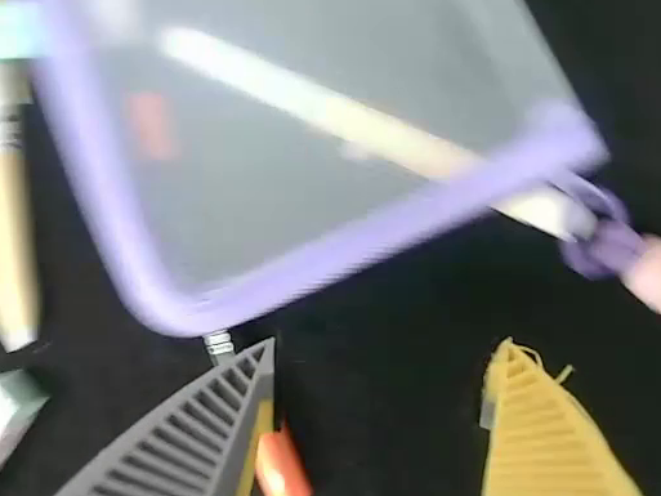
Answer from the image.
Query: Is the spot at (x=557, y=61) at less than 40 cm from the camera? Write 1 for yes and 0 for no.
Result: 1
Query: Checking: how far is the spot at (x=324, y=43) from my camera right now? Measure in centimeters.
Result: It's roughly 18.8 cm from the lens.
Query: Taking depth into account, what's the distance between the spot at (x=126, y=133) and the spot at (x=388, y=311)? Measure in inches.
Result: Just about 4.4 in.
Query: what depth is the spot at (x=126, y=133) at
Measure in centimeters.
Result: The camera is 20.6 cm from the spot at (x=126, y=133).
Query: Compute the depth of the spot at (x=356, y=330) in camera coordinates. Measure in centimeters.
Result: Roughly 18.6 cm.
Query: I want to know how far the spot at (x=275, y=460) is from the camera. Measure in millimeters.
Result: About 177 mm from the camera.
